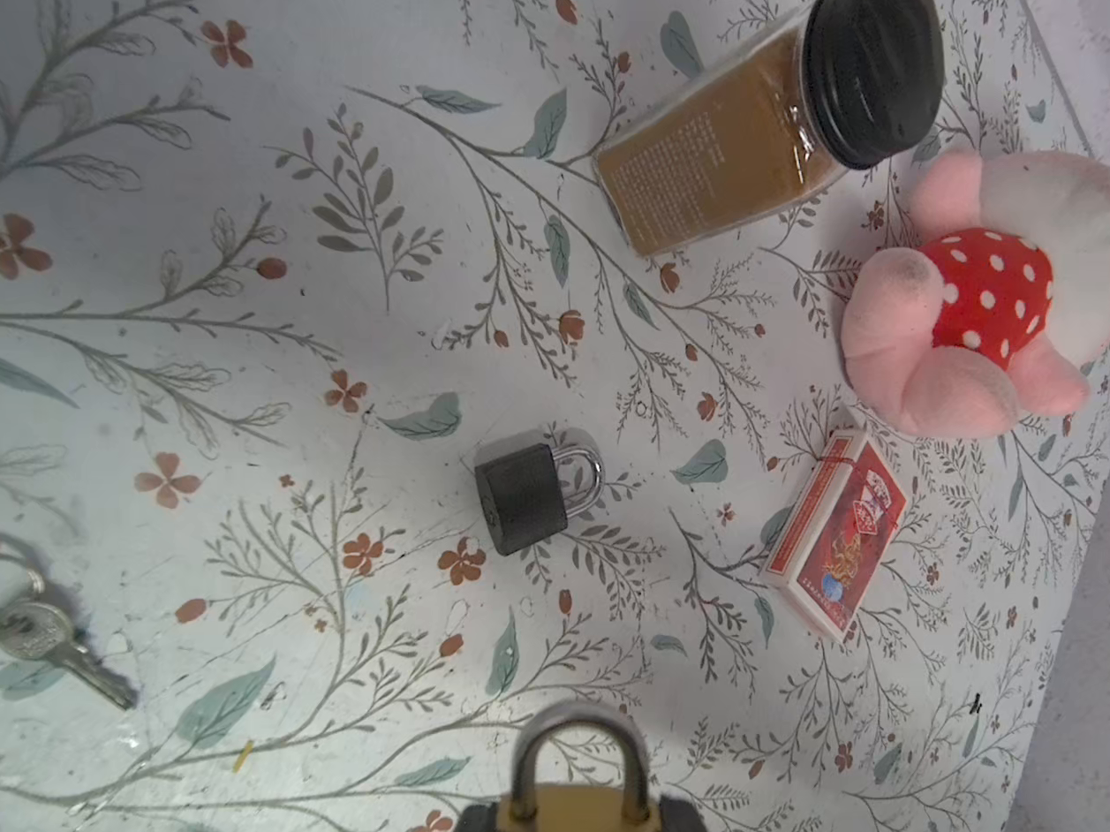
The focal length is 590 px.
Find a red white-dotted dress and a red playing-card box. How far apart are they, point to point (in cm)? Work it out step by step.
Red white-dotted dress: pixel (990, 293), depth: about 27.5 cm
Red playing-card box: pixel (834, 532), depth: about 29.9 cm
Gap in the image plane: about 12.3 cm
Depth gap = 29.9 - 27.5 = 2.4 cm
Distance = sqrt(gap in the image plane^2 + depth gap^2) = sqrt(12.3^2 + 2.4^2) = 12.5 cm
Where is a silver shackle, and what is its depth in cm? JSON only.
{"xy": [597, 484], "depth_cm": 23.7}
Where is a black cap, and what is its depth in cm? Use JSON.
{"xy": [875, 69], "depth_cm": 15.1}
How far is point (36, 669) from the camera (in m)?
0.158
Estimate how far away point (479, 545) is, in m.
0.221
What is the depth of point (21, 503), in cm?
15.3
